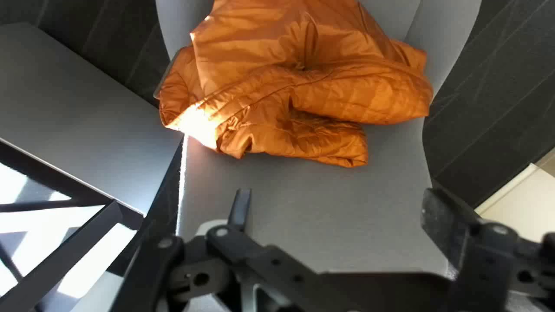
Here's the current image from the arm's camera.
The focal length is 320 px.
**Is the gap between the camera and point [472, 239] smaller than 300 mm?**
yes

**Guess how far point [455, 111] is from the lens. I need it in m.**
1.190 m

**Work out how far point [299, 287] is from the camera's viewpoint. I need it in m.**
0.081 m

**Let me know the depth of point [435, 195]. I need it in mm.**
149 mm

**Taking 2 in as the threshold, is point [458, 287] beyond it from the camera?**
yes

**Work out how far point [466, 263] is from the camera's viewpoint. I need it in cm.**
9.1 cm

